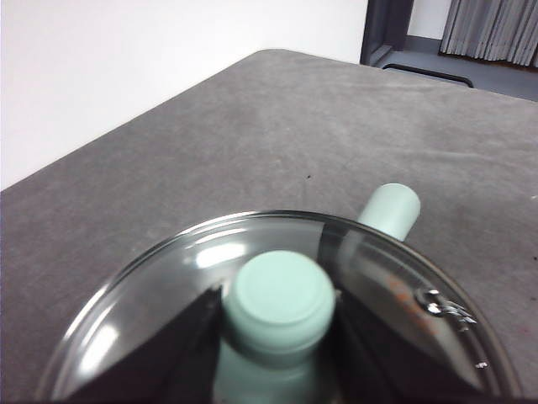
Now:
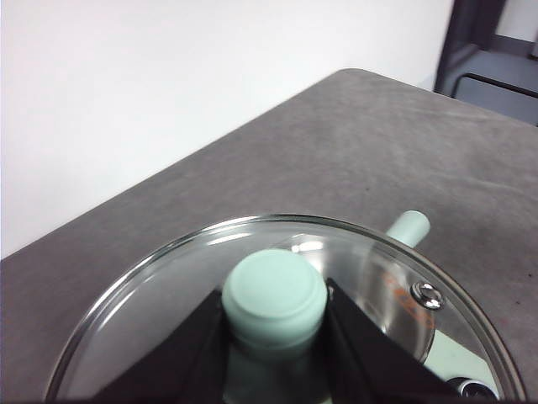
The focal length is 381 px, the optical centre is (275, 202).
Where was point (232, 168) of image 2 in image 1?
[122, 170]
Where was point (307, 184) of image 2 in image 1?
[228, 180]
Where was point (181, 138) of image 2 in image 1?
[39, 135]
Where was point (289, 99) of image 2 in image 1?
[198, 84]
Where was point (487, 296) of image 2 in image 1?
[493, 297]
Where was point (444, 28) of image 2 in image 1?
[363, 13]
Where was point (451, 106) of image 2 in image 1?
[390, 78]
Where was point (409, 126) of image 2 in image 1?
[347, 102]
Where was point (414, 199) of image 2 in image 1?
[369, 182]
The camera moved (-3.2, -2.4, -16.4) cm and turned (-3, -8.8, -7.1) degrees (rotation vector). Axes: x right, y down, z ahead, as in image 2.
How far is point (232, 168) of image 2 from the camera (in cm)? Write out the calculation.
In image 1: (122, 170)
Lens distortion: small
Without the rotation = (122, 170) rotated by (3, 8.8, 7.1) degrees = (192, 137)
Shift in x = 192 - 232 = -40 px
Pixels from centre = 192 - 275 = -83 px
Depth = (focal length * move right - pixels from centre * move ahead) / shift = (381 * (-3.2) - (-83) * (-16.4)) / (-40) = (-1219.2 - 1361.2) / (-40) = -2580.4 / (-40) = 64.5 cm
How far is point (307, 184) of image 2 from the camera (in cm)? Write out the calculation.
In image 1: (228, 180)
Lens distortion: small
Without the rotation = (228, 180) rotated by (3, 8.8, 7.1) degrees = (291, 158)
Shift in y = 158 - 184 = -26 px
Pixels from centre = 158 - 202 = -44 px
Depth = (focal length * move down - pixels from centre * move ahead) / shift = (381 * (-2.4) - (-44) * (-16.4)) / (-26) = (-914.4 - 721.6) / (-26) = -1636 / (-26) = 62.9 cm
